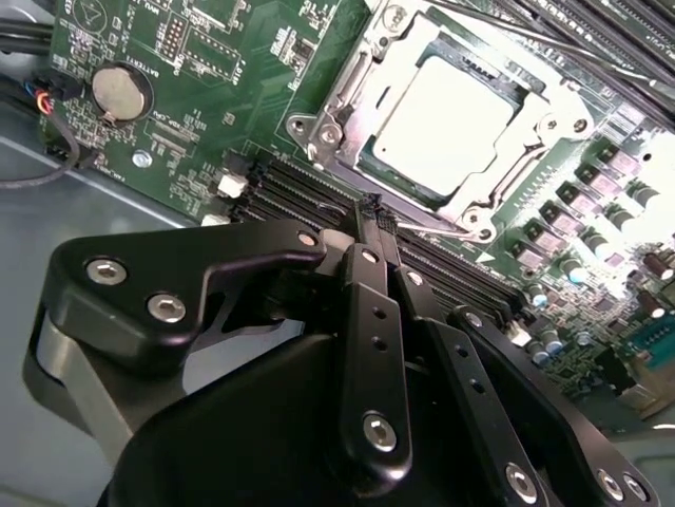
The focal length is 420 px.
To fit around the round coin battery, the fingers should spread 24 mm.
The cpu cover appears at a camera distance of 156 mm.
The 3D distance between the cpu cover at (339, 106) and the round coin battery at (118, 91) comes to 85 mm.
